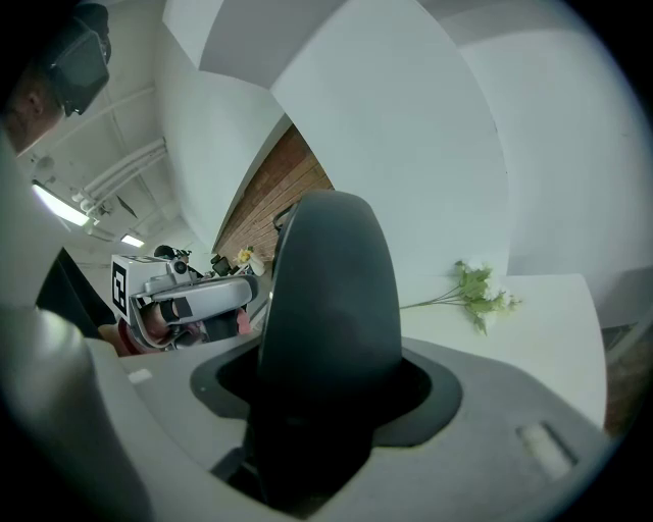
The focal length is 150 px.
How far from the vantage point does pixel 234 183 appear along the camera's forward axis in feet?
2.443

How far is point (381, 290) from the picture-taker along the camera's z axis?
0.081 meters

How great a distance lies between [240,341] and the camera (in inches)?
3.22

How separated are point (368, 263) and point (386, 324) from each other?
3.5 cm

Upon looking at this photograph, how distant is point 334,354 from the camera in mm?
68

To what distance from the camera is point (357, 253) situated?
8.6 centimetres

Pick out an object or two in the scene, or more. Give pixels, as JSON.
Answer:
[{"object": "white table", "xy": [541, 327]}]

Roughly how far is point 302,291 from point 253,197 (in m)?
1.040

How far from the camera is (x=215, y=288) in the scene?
0.387ft

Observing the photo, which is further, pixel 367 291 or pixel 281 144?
pixel 281 144

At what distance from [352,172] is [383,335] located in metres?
0.376

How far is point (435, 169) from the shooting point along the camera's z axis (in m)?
0.236

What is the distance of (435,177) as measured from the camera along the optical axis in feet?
0.808

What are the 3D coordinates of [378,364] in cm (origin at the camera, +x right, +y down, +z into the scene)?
(2.6, 5.3, 6.9)

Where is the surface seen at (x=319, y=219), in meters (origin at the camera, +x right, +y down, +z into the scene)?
(-0.004, -0.026, 0.092)

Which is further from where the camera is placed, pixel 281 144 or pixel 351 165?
pixel 281 144

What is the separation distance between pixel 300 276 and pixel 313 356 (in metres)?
0.039
